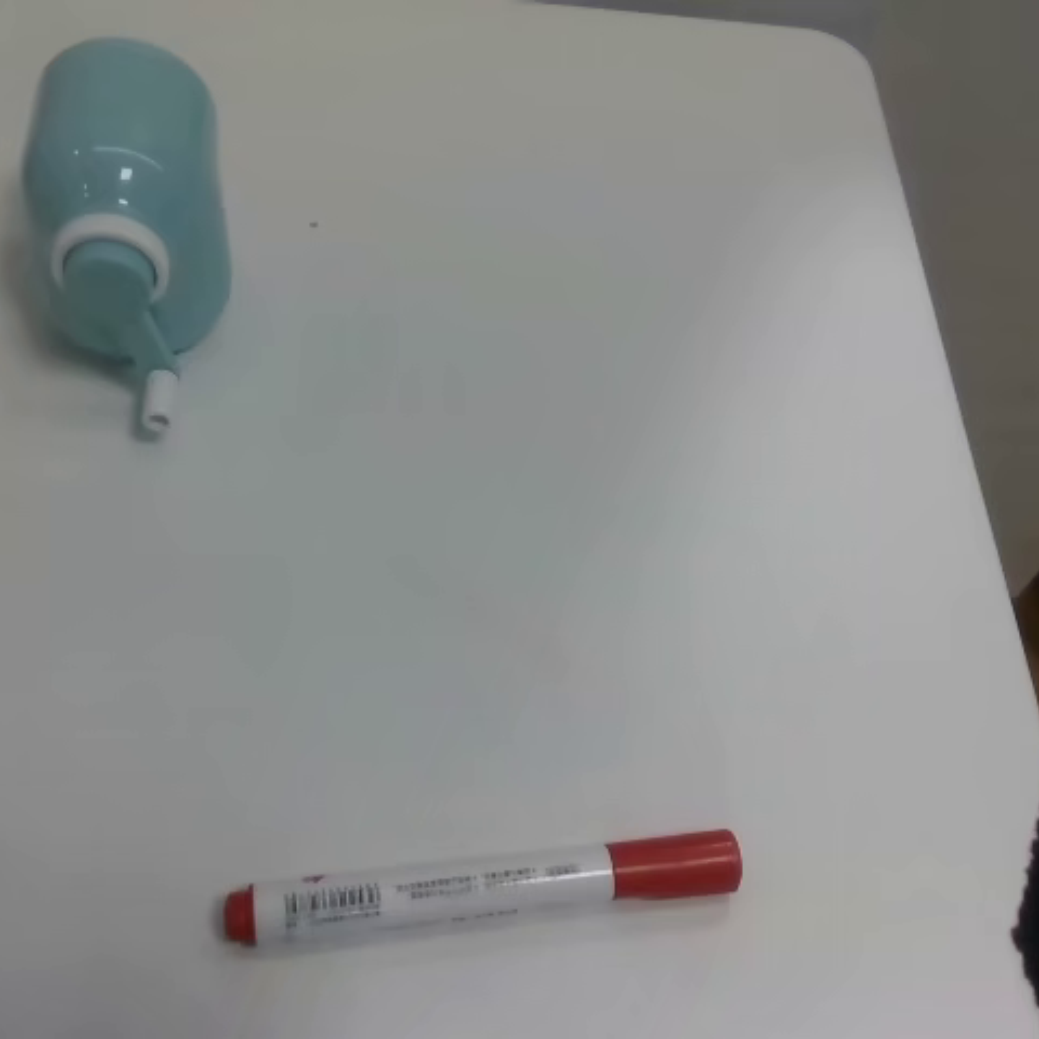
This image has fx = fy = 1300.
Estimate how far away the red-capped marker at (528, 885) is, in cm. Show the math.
Real size ≈ 14.4 cm
Edge pixels: (222, 920), (741, 861)
Size in the image = √((741 - 222)² + (920 - 861)²) = 522 px
Distance from the camera = focal length × real size / size in the image = 1300 × 14.4 / 522 = 35.9 cm
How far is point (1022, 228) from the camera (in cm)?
82.7
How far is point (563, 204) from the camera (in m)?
0.543
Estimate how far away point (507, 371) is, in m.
0.486
